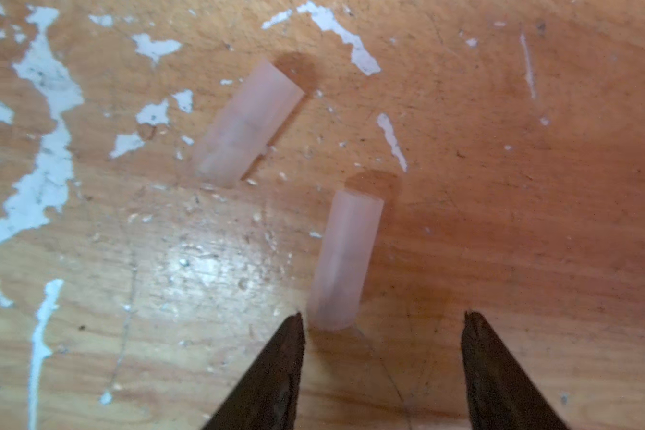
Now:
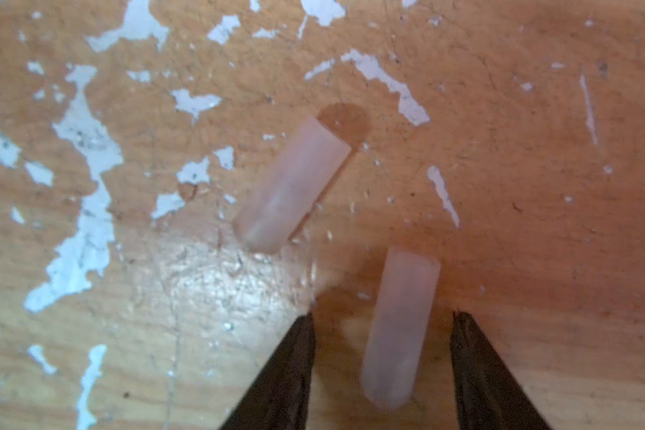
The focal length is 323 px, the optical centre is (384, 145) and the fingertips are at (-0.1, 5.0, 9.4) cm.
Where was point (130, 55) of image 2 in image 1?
out of view
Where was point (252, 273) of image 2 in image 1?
[208, 212]
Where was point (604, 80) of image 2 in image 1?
[542, 38]
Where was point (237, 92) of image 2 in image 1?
[197, 38]
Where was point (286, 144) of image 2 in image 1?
[242, 86]
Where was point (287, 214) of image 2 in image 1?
[240, 149]
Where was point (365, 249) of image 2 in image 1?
[317, 190]
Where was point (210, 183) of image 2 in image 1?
[168, 125]
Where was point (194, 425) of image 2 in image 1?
[149, 357]
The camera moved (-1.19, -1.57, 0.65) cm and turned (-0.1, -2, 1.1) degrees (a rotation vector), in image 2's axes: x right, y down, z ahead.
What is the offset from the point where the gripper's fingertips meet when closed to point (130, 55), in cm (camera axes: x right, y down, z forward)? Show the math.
Match in image 1: out of view, so can't triangulate
Depth by eye ≈ 9.8 cm
Right of the camera = (x - centre x) * depth / focal length = (130 - 384) * 9.8 / 323 = -7.7 cm
Down from the camera = (y - centre y) * depth / focal length = (55 - 145) * 9.8 / 323 = -2.7 cm
From the fingertips = (right, down, depth) - fingertips = (-7.7, -2.7, 9.8) - (-0.1, 5.0, 9.4) = (-7.6, -7.7, 0.4) cm
Between the fingers? no
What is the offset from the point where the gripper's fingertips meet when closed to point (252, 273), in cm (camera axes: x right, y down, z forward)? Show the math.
Match in image 1: (208, 212)
Lens distortion: small
Corrected for the turn = (208, 212) rotated by (0.1, 2, -1.1) degrees = (224, 213)
Shift in y = 213 - 273 = -60 px
Pixels from centre = 213 - 145 = 68 px
Depth = (focal length * move down - pixels from centre * move ahead) / shift = (323 * (-1.57) - 68 * 0.65) / (-60) = (-507.11 - 44.2) / (-60) = -551.31 / (-60) = 9.2 cm
Right of the camera ≈ -3.8 cm
Down from the camera ≈ 3.4 cm
From the fingertips = (right, down, depth) - fingertips = (-3.8, 3.4, 9.2) - (-0.1, 5.0, 9.4) = (-3.7, -1.6, -0.2) cm
Between the fingers? maybe
